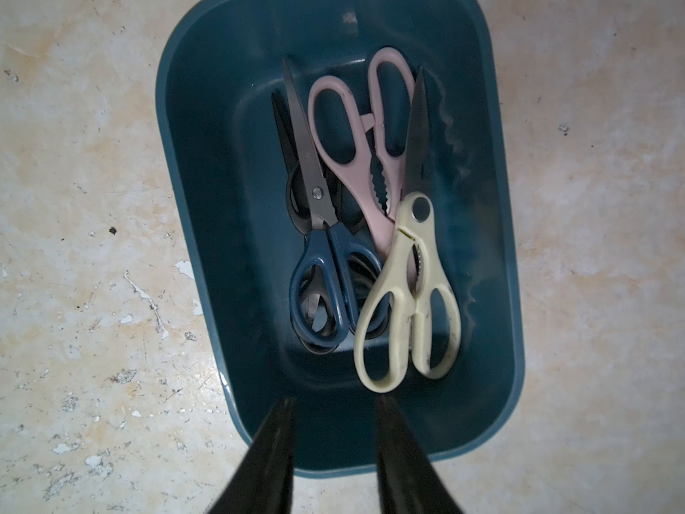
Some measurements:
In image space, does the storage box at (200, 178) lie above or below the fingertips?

Above

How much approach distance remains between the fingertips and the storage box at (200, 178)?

About 98 mm

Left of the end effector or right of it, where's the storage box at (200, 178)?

Left

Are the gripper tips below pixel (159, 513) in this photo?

No

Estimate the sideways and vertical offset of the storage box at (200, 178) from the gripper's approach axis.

Left: 72 mm, then up: 50 mm

